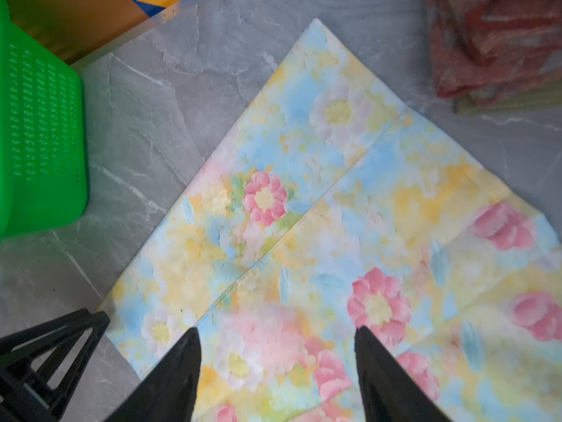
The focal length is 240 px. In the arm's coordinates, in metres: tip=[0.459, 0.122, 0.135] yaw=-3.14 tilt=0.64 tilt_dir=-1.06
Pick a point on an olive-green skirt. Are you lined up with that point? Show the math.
Olive-green skirt: at (532, 97)
Going straight down, the gripper lands at: (321, 276)
Error right in the picture ≈ 0.146 m
Error up in the picture ≈ 0.122 m
Picture right, in the arm's axes = (cos(yaw), sin(yaw)) = (cos(-3.14), sin(-3.14)) = (-1.000, -0.002)
Picture up, in the arm's axes = (-sin(yaw), cos(yaw)) = (0.002, -1.000)
Move = error right · picture right + error up · picture up = 0.146 · (-1.000, -0.002) + 0.122 · (0.002, -1.000) = (-0.146, -0.122) m
Target = tip + move = (0.459, 0.122) + (-0.146, -0.122) = (0.313, 0.000) m
Distance to move = √((-0.146)² + (-0.122)²) = 0.190 m
Lined up (within 0.02 m)? 0.190 ≥ 0.02, so no
